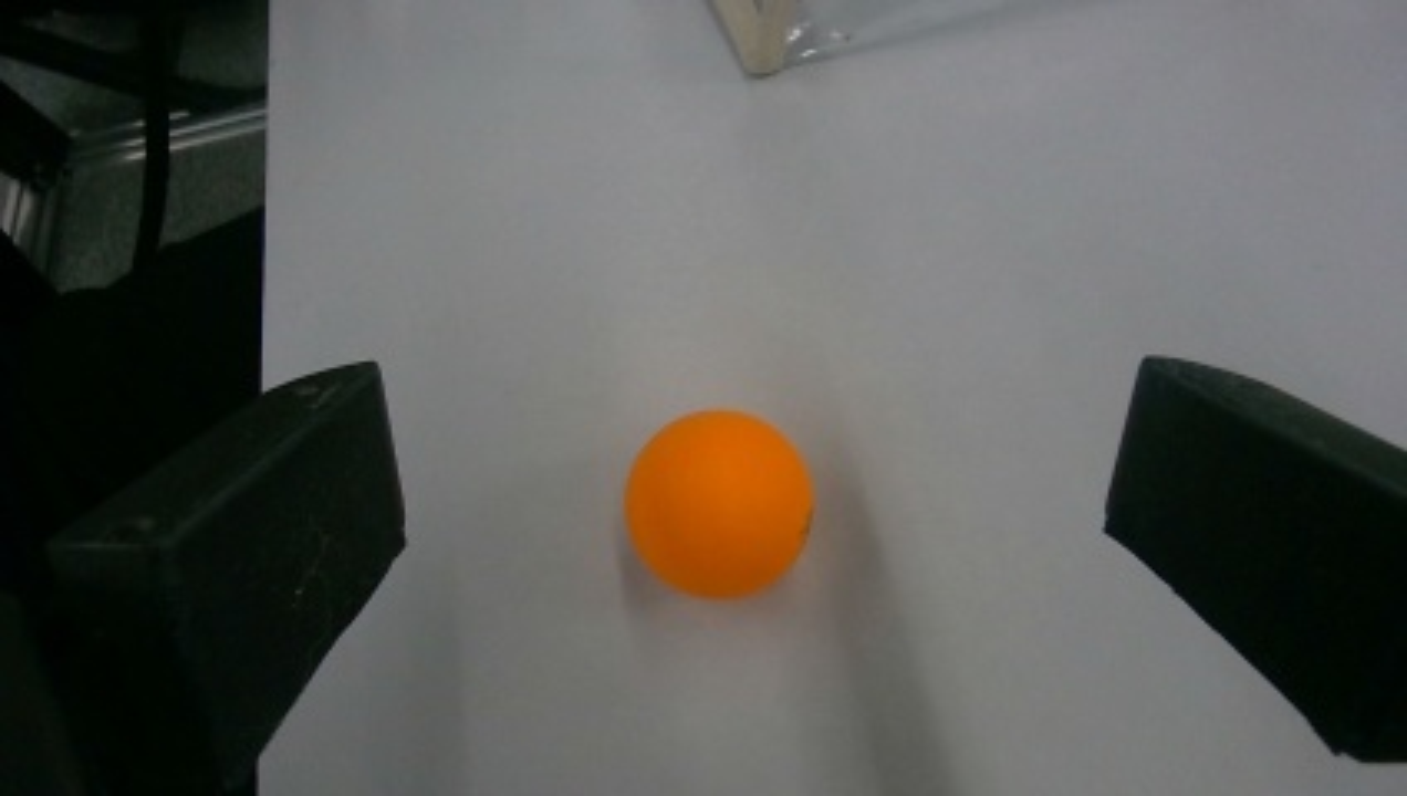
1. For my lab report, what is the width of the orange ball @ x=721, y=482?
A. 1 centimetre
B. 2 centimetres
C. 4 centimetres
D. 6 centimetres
C.
